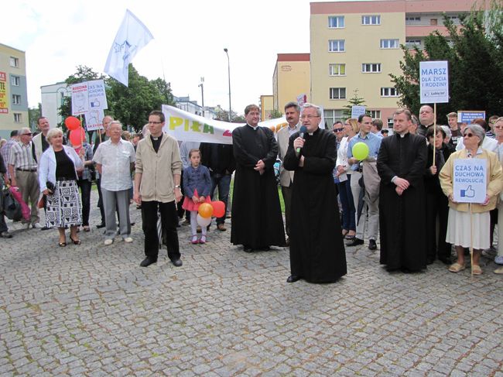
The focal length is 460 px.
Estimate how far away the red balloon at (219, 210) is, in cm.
804.7
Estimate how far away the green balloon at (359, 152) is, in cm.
723.0
